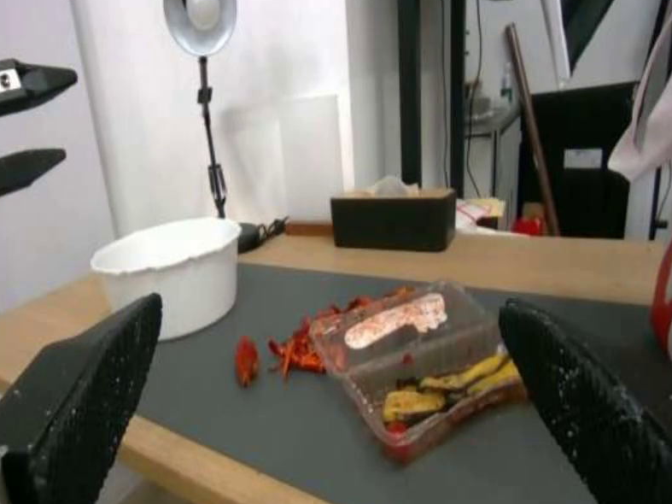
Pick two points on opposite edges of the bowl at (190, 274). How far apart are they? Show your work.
Physical size ≈ 19.0 cm
Opposite edges: (108, 298), (236, 262)
Apparent size = √((236 − 108)² + (298 − 262)²) = 133 px
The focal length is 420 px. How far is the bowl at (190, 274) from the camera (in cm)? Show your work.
Depth = focal length × physical size ÷ apparent size = 420 × 19.0 ÷ 133 = 60.0 cm
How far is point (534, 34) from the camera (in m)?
2.341
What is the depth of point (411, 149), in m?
1.014
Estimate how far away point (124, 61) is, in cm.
124.1
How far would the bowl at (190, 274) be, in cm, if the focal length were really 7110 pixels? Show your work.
Depth = focal length × physical size ÷ apparent size = 7110 × 19.0 ÷ 133 = 1015.7 cm
